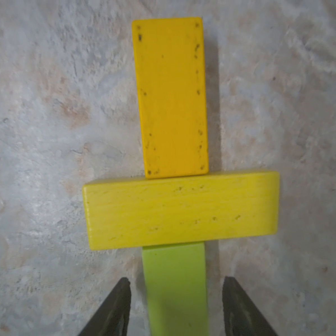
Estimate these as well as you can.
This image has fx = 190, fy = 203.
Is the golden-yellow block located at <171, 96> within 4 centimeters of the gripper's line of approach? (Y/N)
N
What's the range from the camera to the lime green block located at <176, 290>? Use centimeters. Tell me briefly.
The depth is 9.5 centimeters.
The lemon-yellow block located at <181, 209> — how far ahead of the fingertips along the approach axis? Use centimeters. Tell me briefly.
I'd say 1.2 centimeters.
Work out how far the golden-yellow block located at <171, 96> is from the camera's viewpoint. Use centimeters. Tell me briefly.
Looks like 8.4 centimeters.
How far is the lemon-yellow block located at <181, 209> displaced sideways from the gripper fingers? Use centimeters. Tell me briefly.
Estimate: 0.2 centimeters to the right.
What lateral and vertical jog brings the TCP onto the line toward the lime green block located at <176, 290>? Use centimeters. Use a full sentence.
The move is 0.1 centimeters to the left and 0.2 centimeters down.
